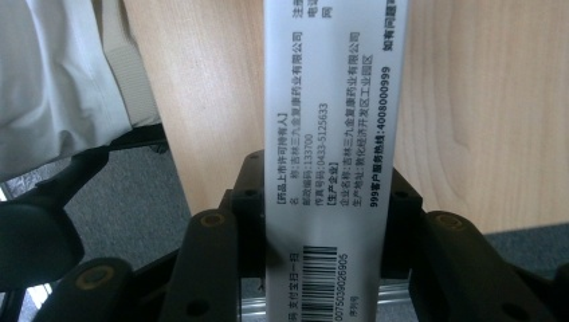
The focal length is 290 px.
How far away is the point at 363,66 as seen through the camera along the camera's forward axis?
2.48 inches

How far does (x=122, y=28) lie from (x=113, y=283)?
270mm

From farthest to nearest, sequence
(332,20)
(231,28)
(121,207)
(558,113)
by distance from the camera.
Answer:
1. (121,207)
2. (558,113)
3. (231,28)
4. (332,20)

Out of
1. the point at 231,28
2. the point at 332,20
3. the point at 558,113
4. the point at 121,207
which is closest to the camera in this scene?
the point at 332,20

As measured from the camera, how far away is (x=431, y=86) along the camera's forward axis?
0.781 ft

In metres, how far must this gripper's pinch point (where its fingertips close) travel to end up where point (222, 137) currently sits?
0.154

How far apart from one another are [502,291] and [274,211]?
48 millimetres

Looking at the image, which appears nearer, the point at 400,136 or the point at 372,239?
the point at 372,239

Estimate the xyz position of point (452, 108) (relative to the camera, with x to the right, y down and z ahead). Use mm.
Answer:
(142, -44, 244)

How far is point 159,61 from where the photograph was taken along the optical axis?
229mm

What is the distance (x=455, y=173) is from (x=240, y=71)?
211 mm

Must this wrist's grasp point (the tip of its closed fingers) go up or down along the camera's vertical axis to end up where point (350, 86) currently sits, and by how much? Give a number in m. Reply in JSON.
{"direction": "up", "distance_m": 0.023}

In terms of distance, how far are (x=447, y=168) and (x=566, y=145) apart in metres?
0.104

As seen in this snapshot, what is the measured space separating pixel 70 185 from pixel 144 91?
0.693 ft

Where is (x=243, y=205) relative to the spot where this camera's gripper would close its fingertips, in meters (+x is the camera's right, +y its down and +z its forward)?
(-0.020, 0.005, -0.035)

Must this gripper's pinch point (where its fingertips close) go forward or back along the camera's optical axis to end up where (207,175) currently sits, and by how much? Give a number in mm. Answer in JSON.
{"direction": "forward", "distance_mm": 150}

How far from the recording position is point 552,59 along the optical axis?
0.231 m

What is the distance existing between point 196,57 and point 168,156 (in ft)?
2.306

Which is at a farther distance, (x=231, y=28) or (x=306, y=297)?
(x=231, y=28)

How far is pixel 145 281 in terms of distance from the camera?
0.066 m

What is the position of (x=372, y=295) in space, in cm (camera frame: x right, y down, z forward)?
(2.4, 3.6, 7.8)

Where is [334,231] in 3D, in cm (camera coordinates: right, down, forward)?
(1.3, 1.8, 7.3)

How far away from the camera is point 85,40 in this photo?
0.256 meters

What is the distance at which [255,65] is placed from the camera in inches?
9.09

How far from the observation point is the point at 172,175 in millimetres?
893

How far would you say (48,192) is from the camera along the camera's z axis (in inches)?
14.52
